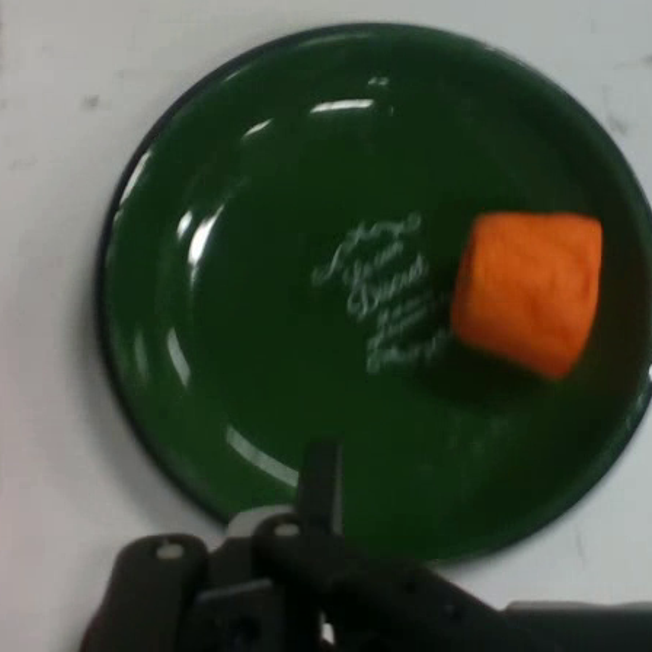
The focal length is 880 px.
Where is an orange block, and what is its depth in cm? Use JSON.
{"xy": [526, 299], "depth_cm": 33.9}
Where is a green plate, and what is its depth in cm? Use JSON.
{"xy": [299, 201], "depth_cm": 38.0}
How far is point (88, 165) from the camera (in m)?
0.377
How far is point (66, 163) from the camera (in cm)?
37.5
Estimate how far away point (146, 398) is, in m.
0.338
